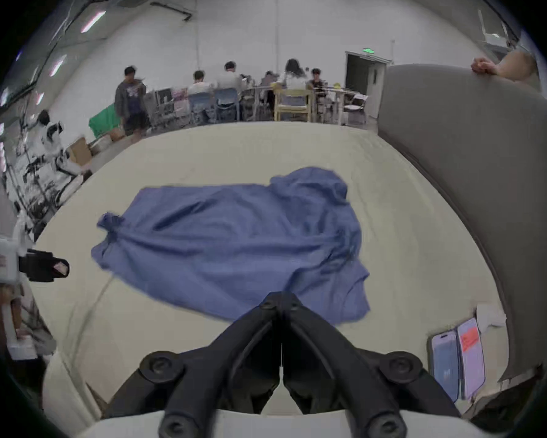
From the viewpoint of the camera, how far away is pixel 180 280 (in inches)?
9.78

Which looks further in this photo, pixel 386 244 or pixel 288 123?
pixel 288 123

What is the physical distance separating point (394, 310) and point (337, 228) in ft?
0.614

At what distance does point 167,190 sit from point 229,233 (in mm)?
269

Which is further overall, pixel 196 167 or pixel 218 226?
pixel 196 167

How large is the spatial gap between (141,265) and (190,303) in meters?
0.139

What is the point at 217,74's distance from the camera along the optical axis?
2.180 metres

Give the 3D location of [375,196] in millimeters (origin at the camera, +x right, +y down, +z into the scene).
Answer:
(274, -63, 418)

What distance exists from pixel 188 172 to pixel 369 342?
0.611 metres

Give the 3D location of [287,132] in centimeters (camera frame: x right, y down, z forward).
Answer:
(6.6, -43.1, 79.7)

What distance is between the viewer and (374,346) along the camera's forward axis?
175 mm

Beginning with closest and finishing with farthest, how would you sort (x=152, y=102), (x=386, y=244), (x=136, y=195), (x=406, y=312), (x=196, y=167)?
1. (x=406, y=312)
2. (x=386, y=244)
3. (x=136, y=195)
4. (x=196, y=167)
5. (x=152, y=102)

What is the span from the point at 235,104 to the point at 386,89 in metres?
2.521

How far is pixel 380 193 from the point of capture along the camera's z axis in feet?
1.409

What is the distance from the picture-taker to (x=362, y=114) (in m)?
3.509

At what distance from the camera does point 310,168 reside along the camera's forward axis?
0.441 meters

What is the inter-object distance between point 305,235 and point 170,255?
0.257 meters

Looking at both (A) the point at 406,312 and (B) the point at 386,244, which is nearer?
(A) the point at 406,312

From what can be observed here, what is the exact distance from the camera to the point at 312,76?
117.96 inches

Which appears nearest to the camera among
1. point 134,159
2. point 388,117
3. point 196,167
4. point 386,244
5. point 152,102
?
point 386,244

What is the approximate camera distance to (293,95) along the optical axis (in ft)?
7.201

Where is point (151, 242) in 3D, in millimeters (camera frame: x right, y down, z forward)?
(-251, 47, 301)

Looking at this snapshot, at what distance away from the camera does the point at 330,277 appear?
10.09 inches
